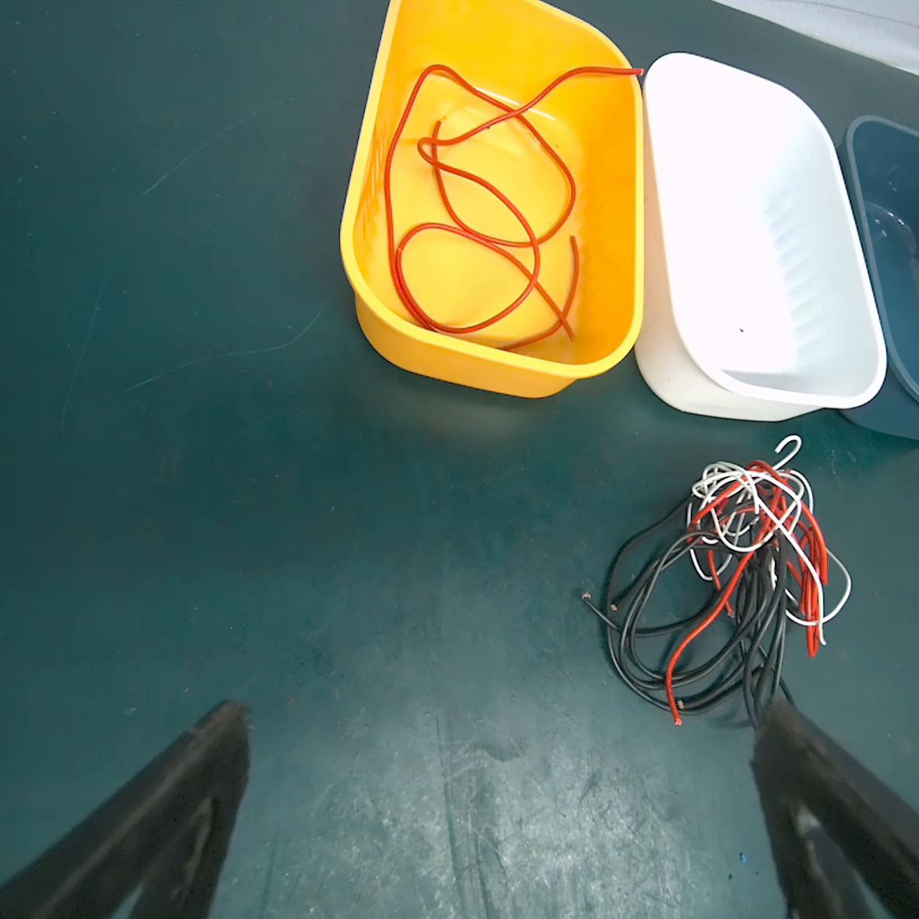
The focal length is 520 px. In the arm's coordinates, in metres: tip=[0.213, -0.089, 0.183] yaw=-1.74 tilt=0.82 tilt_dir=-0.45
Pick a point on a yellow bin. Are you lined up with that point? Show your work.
Yellow bin: at (509, 43)
Going straight down, the gripper lands at: (387, 667)
Offset right in the image ≈ 0.054 m
Offset up in the image ≈ 0.368 m
Image right, in the arm's axes = (cos(yaw), sin(yaw)) = (cos(-1.74), sin(-1.74)) = (-0.168, -0.986)
Image up, in the arm's axes = (-sin(yaw), cos(yaw)) = (0.986, -0.168)
Move = offset right × image right + offset up × image up = 0.054 × (-0.168, -0.986) + 0.368 × (0.986, -0.168) = (0.354, -0.115) m
New position = tip + move = (0.213, -0.089) + (0.354, -0.115) = (0.567, -0.204) m
Length of the move = √(0.354² + (-0.115)²) = 0.372 m
Lined up (within 0.02 m)? 0.372 ≥ 0.02, so no
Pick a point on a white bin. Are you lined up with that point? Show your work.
White bin: at (760, 342)
Going straight down, the gripper lands at: (387, 667)
Offset right in the image ≈ 0.268 m
Offset up in the image ≈ 0.211 m
Image right, in the arm's axes = (cos(yaw), sin(yaw)) = (cos(-1.74), sin(-1.74)) = (-0.168, -0.986)
Image up, in the arm's axes = (-sin(yaw), cos(yaw)) = (0.986, -0.168)
Move = offset right × image right + offset up × image up = 0.268 × (-0.168, -0.986) + 0.211 × (0.986, -0.168) = (0.163, -0.300) m
New position = tip + move = (0.213, -0.089) + (0.163, -0.300) = (0.376, -0.389) m
Length of the move = √(0.163² + (-0.300)²) = 0.341 m
Lined up (within 0.02 m)? 0.341 ≥ 0.02, so no
